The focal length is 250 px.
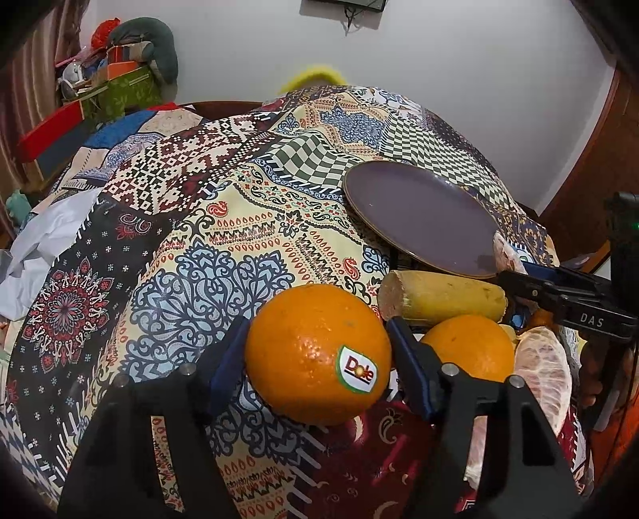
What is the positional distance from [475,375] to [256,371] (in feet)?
0.329

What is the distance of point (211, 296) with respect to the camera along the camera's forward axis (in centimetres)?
12.5

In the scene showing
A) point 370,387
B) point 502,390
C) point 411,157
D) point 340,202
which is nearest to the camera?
point 502,390

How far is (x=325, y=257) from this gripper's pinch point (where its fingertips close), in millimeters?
54

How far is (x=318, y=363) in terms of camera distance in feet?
0.262

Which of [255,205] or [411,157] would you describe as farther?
[411,157]

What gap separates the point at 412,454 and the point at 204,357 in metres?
0.113

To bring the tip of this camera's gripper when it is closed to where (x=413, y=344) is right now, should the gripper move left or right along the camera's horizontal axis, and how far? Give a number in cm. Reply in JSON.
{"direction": "right", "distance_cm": 3.8}

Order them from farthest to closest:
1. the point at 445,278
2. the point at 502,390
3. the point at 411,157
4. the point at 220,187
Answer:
the point at 411,157 → the point at 220,187 → the point at 445,278 → the point at 502,390

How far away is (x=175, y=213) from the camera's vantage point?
175 mm

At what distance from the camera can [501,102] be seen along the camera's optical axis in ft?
3.285

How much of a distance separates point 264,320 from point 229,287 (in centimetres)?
4.9

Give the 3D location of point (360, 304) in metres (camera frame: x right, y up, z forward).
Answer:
(0.017, -0.020, 0.103)

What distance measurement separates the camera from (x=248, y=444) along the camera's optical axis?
8.3 centimetres

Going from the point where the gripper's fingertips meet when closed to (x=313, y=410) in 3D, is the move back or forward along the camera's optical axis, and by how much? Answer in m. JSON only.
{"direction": "back", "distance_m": 0.051}

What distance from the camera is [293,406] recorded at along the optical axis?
0.080m

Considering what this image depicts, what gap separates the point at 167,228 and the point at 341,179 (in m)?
0.172

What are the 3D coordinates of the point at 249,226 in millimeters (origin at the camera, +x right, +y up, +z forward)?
(-51, 23, 173)

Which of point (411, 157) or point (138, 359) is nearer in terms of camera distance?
point (138, 359)

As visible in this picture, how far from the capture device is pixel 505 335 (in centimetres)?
10.7

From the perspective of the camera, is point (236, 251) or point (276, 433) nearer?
point (276, 433)

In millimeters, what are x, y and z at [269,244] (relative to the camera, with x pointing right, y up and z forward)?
(-35, 9, 169)

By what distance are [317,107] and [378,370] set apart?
414 mm

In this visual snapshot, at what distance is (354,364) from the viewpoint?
82 mm

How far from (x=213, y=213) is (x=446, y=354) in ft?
0.557

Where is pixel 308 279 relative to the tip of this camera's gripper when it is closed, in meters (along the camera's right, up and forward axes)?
(-0.007, 0.021, 0.028)

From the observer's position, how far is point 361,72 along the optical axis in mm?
1048
